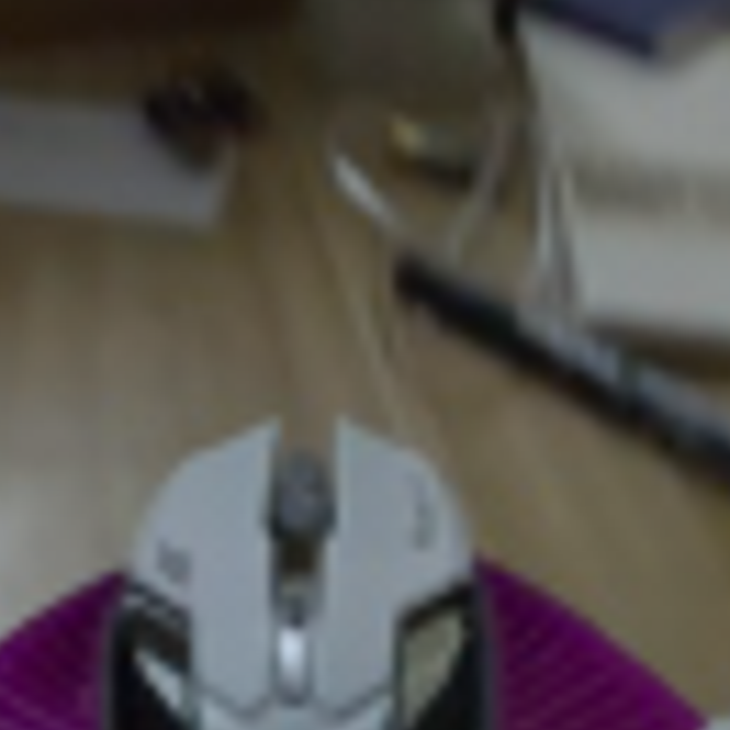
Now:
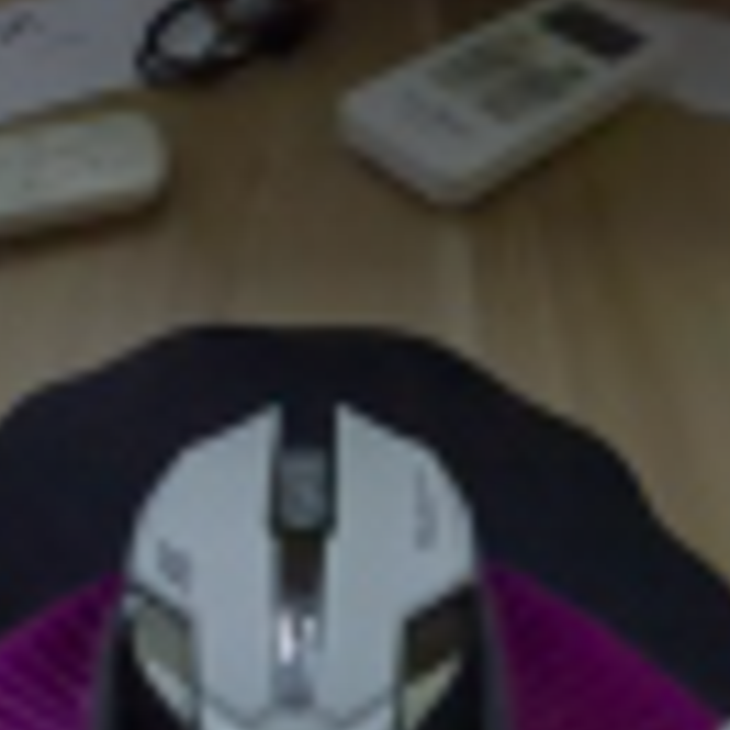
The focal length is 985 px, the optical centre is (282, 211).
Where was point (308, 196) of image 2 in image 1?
out of view
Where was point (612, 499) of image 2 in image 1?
out of view
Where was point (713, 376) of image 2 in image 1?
out of view
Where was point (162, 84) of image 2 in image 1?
out of view
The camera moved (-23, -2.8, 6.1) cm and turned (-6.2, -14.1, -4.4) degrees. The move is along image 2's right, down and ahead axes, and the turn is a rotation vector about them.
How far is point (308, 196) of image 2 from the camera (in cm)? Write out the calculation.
Match in image 1: out of view, so can't triangulate
Depth ≈ 31.1 cm
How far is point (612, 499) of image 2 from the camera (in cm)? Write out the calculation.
Match in image 1: out of view, so can't triangulate
Depth ≈ 21.6 cm
